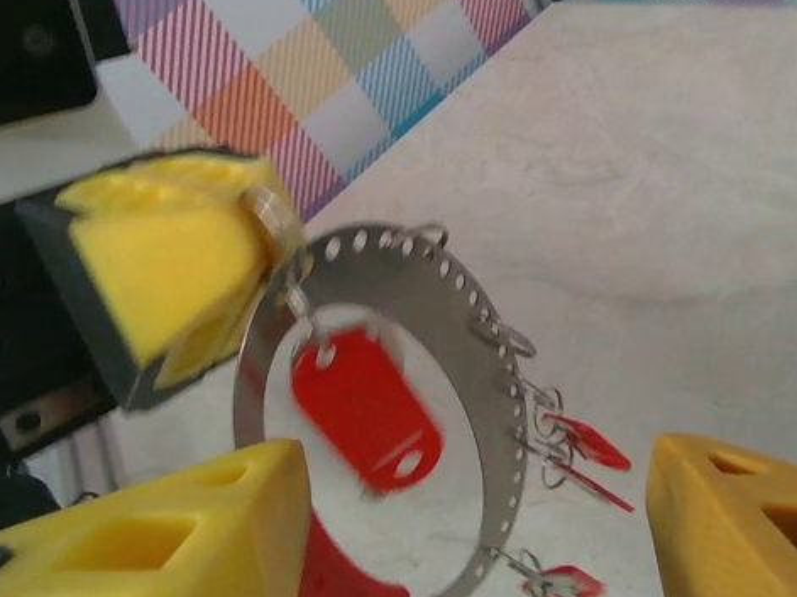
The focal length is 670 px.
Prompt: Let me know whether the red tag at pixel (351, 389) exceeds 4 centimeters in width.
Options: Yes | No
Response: No

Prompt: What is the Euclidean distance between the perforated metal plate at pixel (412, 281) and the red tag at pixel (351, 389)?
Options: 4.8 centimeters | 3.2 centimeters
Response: 3.2 centimeters

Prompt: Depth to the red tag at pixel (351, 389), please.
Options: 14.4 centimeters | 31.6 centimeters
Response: 14.4 centimeters

